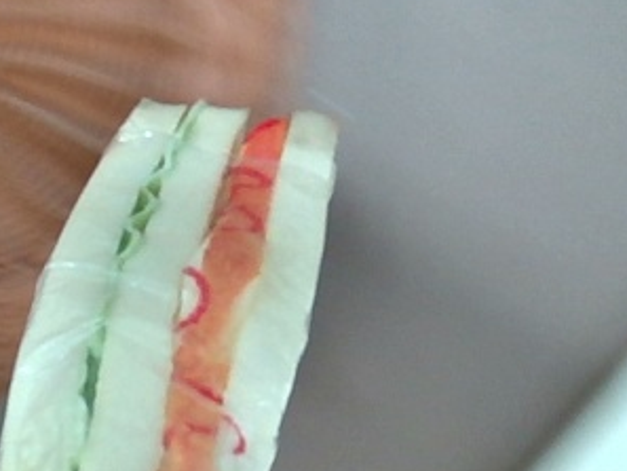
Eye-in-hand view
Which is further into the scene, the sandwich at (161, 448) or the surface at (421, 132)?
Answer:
surface at (421, 132)
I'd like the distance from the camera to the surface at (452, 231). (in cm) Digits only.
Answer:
33.4
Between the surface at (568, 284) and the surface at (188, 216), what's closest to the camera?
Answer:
surface at (188, 216)
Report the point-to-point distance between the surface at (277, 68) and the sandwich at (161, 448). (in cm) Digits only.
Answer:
16.9
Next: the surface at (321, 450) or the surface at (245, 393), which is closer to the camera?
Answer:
surface at (245, 393)
